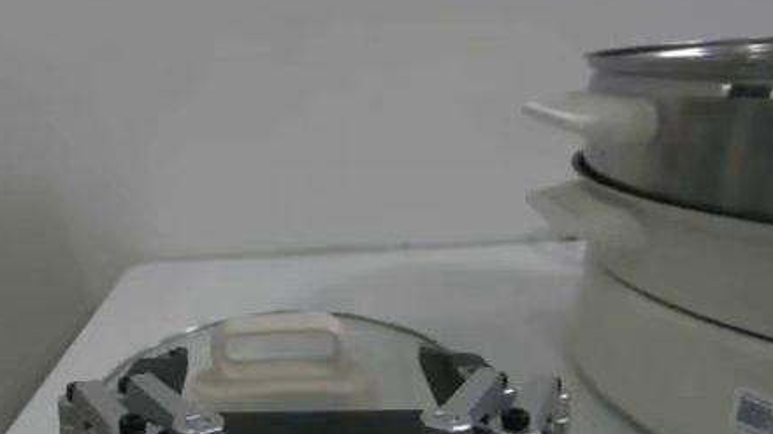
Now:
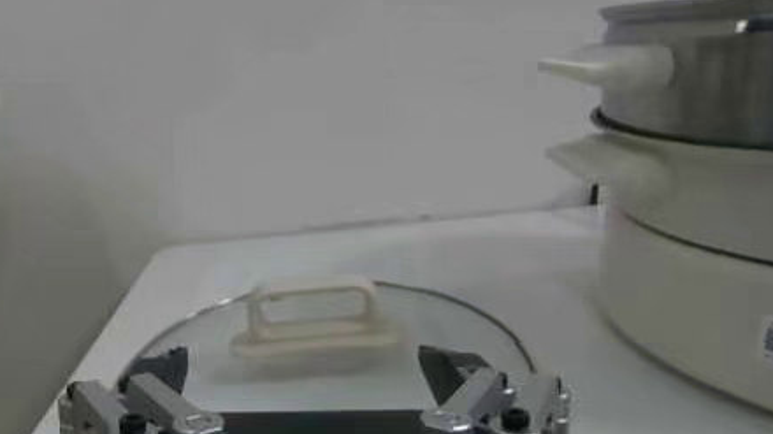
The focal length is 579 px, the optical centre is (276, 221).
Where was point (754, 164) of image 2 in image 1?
[733, 232]
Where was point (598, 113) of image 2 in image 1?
[580, 160]
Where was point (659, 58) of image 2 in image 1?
[644, 115]
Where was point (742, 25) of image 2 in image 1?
[726, 88]
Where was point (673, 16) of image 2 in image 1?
[658, 73]
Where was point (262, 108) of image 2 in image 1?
[242, 127]
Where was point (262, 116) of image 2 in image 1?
[241, 136]
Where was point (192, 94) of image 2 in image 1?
[170, 110]
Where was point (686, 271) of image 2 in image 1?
[660, 332]
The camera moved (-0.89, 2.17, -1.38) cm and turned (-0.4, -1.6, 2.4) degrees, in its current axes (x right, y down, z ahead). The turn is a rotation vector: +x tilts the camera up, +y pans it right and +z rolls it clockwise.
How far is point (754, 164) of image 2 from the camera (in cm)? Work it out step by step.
Same point in image 1: (733, 232)
Lens distortion: small
Corrected for the turn = (733, 232) rotated by (0.4, 1.6, -2.4) degrees = (760, 208)
Shift in y = 208 − 164 = 44 px
Pixels from centre = 208 − 221 = -13 px
Depth = (focal length × move down − pixels from centre × move ahead) / shift = (579 × 2.17 − (-13) × (-1.38)) / 44 = (1256.43 − 17.94) / 44 = 1238.49 / 44 = 28.1 cm
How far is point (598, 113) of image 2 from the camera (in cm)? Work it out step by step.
Same point in image 1: (580, 160)
Lens distortion: small
Corrected for the turn = (580, 160) rotated by (0.4, 1.6, -2.4) degrees = (598, 142)
Shift in y = 142 − 113 = 29 px
Pixels from centre = 142 − 221 = -79 px
Depth = (focal length × move down − pixels from centre × move ahead) / shift = (579 × 2.17 − (-79) × (-1.38)) / 29 = (1256.43 − 109.02) / 29 = 1147.41 / 29 = 39.6 cm
